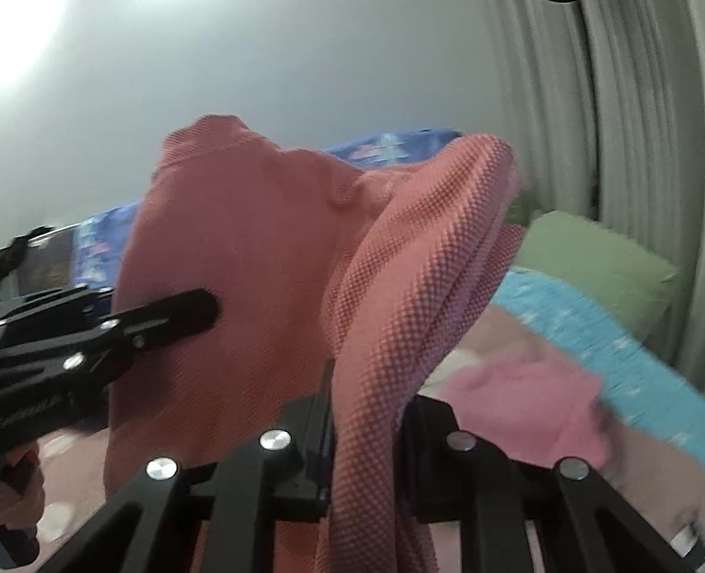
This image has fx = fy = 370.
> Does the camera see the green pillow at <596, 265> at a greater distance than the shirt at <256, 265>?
Yes.
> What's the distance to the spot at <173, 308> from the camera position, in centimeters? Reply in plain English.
Measured from the camera, the spot at <173, 308> is 13.0 centimeters away.
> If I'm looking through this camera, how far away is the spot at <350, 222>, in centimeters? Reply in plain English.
The spot at <350, 222> sits 15.7 centimeters from the camera.
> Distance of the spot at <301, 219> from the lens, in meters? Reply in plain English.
The distance from the camera to the spot at <301, 219> is 0.157 meters.
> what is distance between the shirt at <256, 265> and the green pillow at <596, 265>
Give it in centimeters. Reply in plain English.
Between the shirt at <256, 265> and the green pillow at <596, 265>, the distance is 75.4 centimeters.
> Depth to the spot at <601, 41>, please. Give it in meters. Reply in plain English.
From the viewpoint of this photo, the spot at <601, 41> is 0.604 meters away.
